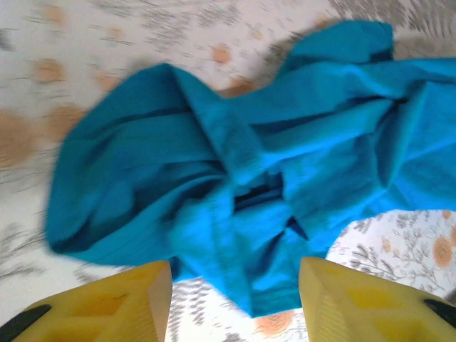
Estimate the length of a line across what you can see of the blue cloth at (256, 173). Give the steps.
Actual size ~ 19.3 cm
Opposite edges: (239, 97), (288, 308)
Size in the image = sqrt((288 - 239)**2 + (308 - 97)**2) = 217 px
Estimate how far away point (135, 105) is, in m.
0.211
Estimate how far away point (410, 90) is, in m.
0.275
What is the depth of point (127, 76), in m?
0.217
